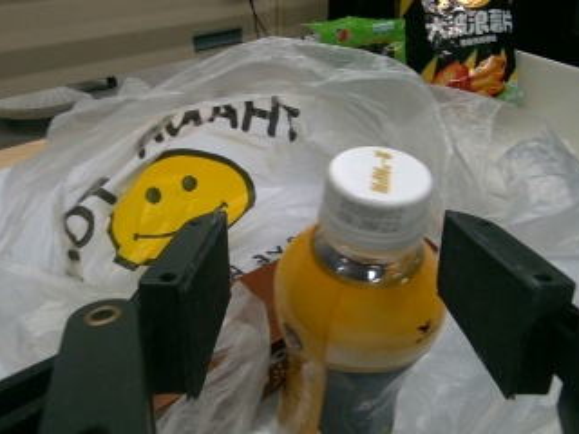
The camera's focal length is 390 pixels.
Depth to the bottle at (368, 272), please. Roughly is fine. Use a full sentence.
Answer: Seen from the camera, the bottle at (368, 272) lies at a depth of 12 centimeters.
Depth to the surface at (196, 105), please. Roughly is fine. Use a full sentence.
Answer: Seen from the camera, the surface at (196, 105) lies at a depth of 20 centimeters.
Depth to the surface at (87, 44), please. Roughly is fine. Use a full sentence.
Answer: Seen from the camera, the surface at (87, 44) lies at a depth of 130 centimeters.
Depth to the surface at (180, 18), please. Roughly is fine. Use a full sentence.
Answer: Seen from the camera, the surface at (180, 18) lies at a depth of 142 centimeters.
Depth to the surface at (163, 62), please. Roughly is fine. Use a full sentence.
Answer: Seen from the camera, the surface at (163, 62) lies at a depth of 147 centimeters.
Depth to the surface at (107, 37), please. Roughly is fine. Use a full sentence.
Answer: Seen from the camera, the surface at (107, 37) lies at a depth of 132 centimeters.
